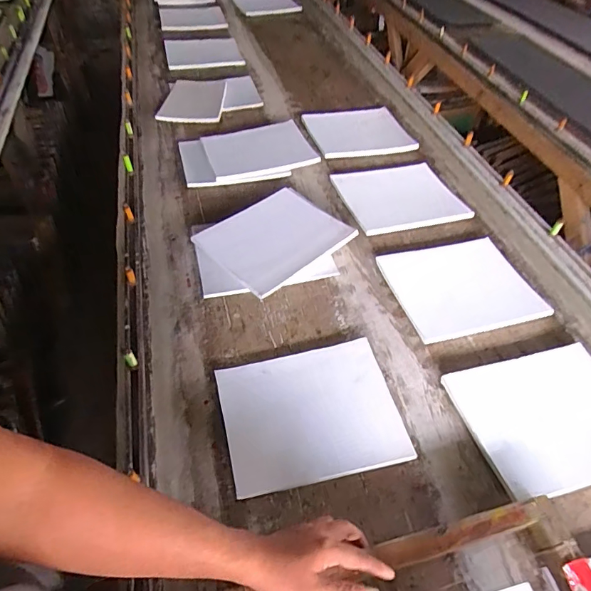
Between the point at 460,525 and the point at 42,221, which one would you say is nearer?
the point at 460,525

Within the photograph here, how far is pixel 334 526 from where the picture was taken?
52.9 cm

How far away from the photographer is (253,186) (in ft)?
3.448

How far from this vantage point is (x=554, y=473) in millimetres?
614

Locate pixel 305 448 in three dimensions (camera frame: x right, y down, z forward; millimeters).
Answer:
(15, 230, 646)

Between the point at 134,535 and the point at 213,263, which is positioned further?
the point at 213,263

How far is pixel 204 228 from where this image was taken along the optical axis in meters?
0.894

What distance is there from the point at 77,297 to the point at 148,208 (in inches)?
31.56

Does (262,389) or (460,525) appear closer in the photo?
(460,525)

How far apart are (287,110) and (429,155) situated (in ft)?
1.444

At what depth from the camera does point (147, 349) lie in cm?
75.5

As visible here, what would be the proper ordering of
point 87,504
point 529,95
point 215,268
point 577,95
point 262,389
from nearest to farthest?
point 87,504, point 262,389, point 215,268, point 577,95, point 529,95

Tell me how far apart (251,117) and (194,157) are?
29.5 centimetres

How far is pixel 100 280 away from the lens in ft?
5.488

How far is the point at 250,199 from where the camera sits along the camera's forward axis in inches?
40.10

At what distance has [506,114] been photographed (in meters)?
1.444

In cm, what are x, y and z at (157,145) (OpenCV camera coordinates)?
(-36.9, -39.9, 114.8)

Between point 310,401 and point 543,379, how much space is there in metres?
0.390

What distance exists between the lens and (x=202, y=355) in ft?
2.439

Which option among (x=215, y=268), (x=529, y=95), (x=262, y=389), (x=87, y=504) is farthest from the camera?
(x=529, y=95)

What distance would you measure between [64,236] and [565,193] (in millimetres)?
1744

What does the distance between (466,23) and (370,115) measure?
38.68 inches

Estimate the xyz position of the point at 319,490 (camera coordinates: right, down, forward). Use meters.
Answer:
(0.034, 0.276, 0.609)
